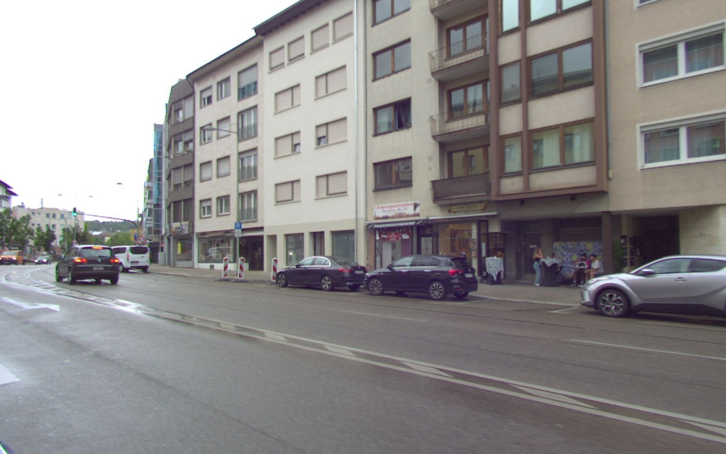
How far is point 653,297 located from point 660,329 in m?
0.72

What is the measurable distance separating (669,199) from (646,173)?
3.69 feet

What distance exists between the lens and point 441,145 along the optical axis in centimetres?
2173

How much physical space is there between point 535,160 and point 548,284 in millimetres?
4910

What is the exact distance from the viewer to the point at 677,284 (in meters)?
10.0

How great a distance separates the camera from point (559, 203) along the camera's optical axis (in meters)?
17.5

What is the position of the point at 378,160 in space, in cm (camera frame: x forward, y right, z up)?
(2400, 82, 340)

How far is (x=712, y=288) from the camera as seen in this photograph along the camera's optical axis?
9.57 m

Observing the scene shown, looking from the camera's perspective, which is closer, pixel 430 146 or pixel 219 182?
pixel 430 146

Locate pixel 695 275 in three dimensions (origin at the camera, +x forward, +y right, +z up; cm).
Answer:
(982, 728, -103)

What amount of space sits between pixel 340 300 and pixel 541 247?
31.7 ft

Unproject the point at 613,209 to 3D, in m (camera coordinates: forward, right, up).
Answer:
(16.21, 9.02, 0.60)

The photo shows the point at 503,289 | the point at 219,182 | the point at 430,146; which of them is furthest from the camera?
the point at 219,182

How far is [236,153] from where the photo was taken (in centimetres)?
3354

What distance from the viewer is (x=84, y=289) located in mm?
17645

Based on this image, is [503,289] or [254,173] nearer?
[503,289]

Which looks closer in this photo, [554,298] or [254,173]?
[554,298]

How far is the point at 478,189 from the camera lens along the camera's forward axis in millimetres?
19317

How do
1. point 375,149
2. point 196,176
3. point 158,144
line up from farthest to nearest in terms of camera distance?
point 158,144, point 196,176, point 375,149

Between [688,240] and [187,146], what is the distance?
3665 centimetres

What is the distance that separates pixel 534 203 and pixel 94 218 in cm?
4851

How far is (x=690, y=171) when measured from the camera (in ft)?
48.3

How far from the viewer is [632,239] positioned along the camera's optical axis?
57.4 ft
